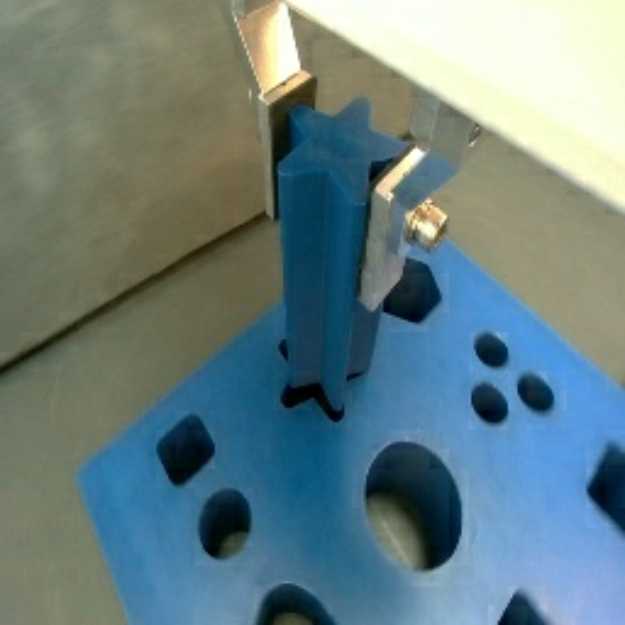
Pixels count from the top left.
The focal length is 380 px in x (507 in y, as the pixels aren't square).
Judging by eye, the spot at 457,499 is 7 inches from the camera.
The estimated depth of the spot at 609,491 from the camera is 7 inches.
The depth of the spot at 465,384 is 8 inches.
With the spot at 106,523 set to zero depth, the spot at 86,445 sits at 3 inches.
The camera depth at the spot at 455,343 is 8 inches.
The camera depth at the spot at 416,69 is 3 inches.
